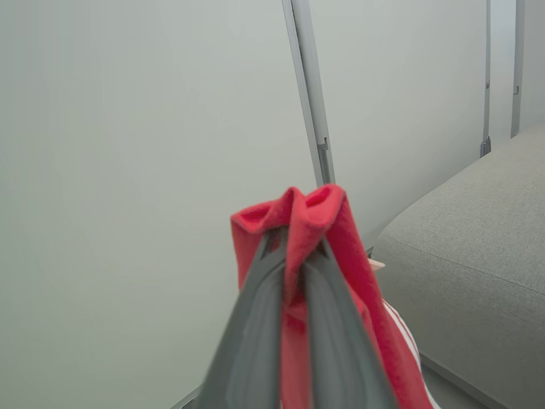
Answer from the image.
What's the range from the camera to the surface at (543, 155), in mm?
It's roughly 601 mm from the lens.
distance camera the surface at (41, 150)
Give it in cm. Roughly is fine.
About 43 cm.
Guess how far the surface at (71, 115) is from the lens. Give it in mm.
Estimated at 436 mm.
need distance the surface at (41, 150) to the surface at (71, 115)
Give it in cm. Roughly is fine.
Best guess: 7 cm.
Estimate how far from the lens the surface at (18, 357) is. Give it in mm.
About 455 mm.
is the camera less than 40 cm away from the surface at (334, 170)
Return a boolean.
false
